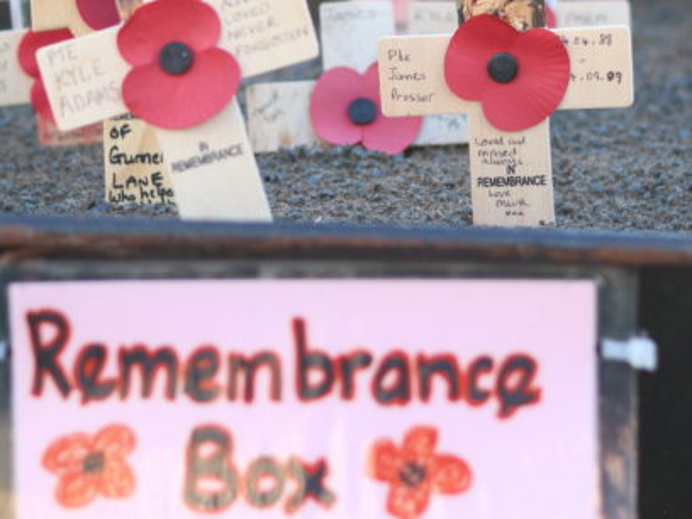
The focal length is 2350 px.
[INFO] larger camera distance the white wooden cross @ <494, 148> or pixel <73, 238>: the white wooden cross @ <494, 148>
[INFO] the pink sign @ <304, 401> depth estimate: 73.3 centimeters
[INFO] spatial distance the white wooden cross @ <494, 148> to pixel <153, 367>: 15.2 centimeters
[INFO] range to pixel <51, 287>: 72.9 centimeters
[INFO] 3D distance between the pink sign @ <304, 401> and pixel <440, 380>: 4.3 centimeters
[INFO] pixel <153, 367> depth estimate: 73.5 centimeters
